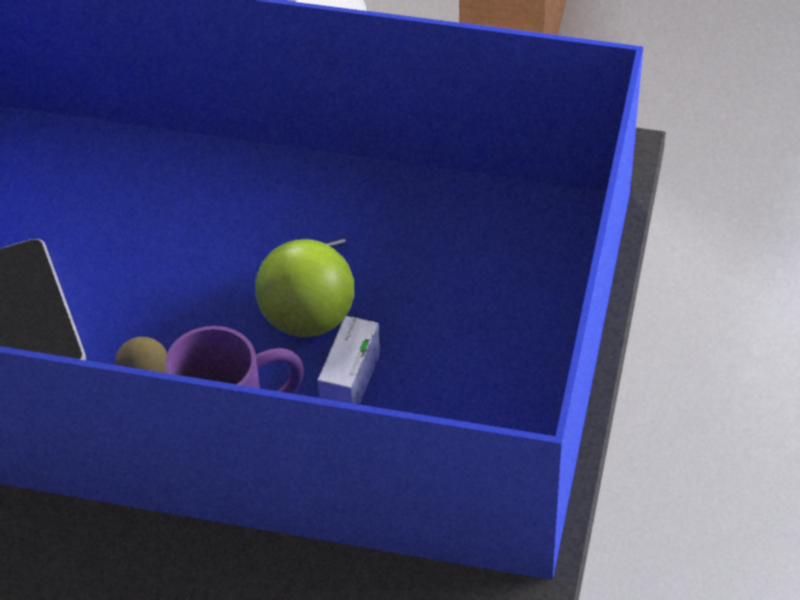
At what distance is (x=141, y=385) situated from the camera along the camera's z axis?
1365mm

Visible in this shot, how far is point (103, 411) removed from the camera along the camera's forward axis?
1.400m

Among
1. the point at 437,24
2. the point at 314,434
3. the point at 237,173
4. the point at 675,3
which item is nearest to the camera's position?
the point at 314,434

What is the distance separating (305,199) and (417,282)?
13.7cm

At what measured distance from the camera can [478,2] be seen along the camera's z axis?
2802 millimetres

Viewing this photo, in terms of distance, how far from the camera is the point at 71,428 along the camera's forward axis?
1426 mm

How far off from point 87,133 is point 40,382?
0.416 m

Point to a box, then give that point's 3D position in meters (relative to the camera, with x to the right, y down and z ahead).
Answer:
(350, 361), at (-0.039, 0.048, 1.520)

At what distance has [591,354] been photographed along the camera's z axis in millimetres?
1493

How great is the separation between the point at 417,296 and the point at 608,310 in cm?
15.8

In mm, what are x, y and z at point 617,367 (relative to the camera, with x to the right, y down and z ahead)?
(174, 54, 1566)

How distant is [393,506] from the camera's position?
1411 mm

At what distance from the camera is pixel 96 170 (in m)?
1.719

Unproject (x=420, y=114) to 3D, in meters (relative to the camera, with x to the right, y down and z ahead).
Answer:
(0.017, -0.158, 1.666)

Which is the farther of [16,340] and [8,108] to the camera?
[8,108]

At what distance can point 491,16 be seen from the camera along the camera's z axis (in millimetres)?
2816

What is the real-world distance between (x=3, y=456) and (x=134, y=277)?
22.5 centimetres

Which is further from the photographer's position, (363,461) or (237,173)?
(237,173)
